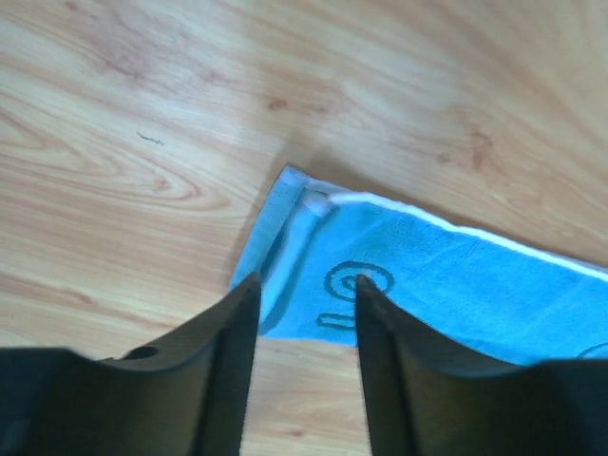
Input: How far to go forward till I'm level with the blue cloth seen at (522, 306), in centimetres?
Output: Roughly 6 centimetres.
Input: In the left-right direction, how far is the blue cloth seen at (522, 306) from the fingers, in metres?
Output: It's 0.16 metres to the right.
